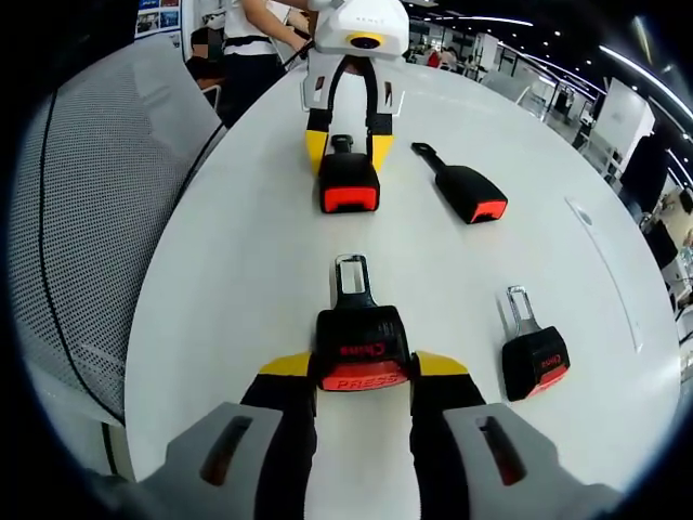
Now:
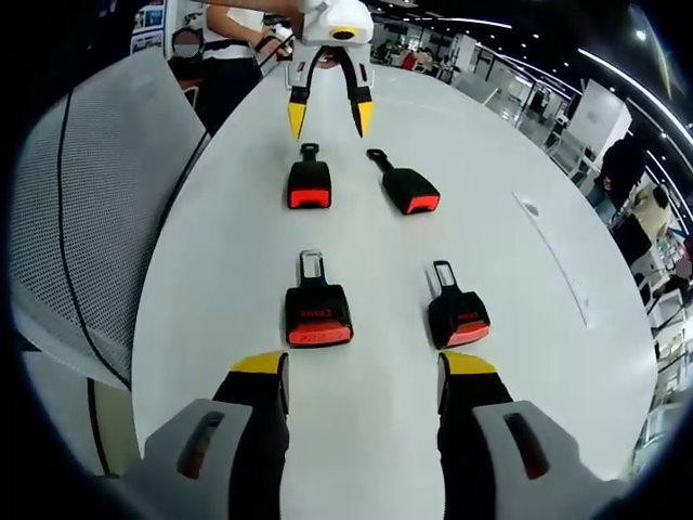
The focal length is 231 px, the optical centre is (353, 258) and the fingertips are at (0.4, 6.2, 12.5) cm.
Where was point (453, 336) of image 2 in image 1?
[534, 389]
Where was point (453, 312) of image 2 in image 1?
[536, 358]
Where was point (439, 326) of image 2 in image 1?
[518, 375]
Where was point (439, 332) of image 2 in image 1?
[516, 383]
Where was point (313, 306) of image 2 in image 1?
[357, 339]
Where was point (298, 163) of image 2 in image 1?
[330, 155]
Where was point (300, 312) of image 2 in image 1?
[339, 348]
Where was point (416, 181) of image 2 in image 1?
[479, 183]
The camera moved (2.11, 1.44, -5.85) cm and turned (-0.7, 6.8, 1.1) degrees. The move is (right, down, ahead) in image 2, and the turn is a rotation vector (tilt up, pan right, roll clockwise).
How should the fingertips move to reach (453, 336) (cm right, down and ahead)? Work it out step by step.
Same point in image 1: (534, 389)
Lens distortion: too large to triangulate
Depth ≈ 16.2 cm
Right of the camera ≈ 7.8 cm
Down from the camera ≈ 6.1 cm
Offset = (right, down, depth) − fingertips = (7.8, 6.1, 16.2) − (0.4, 6.2, 12.5) = (7.4, -0.1, 3.7) cm
Would closing now pinch that exact spot? no
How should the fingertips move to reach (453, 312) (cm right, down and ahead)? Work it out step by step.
Same point in image 1: (536, 358)
Lens distortion: too large to triangulate
Depth ≈ 17.2 cm
Right of the camera ≈ 8.1 cm
Down from the camera ≈ 4.4 cm
Offset = (right, down, depth) − fingertips = (8.1, 4.4, 17.2) − (0.4, 6.2, 12.5) = (7.7, -1.8, 4.7) cm
Would closing now pinch that exact spot? no
